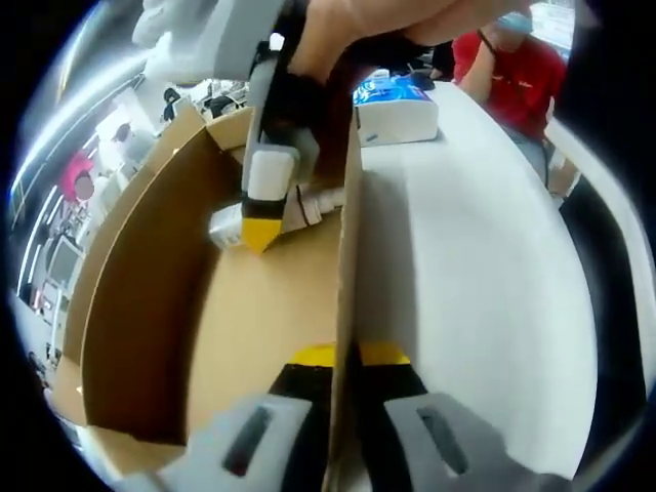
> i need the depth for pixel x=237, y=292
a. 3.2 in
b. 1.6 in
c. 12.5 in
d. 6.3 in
d. 6.3 in
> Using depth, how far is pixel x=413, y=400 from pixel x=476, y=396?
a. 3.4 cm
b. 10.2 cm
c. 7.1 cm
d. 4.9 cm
c. 7.1 cm
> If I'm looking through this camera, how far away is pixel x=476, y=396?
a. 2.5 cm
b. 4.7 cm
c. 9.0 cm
c. 9.0 cm
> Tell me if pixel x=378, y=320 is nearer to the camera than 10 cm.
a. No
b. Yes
a. No
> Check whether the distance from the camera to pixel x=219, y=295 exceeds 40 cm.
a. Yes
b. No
b. No
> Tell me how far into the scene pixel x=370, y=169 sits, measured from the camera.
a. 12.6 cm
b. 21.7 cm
b. 21.7 cm
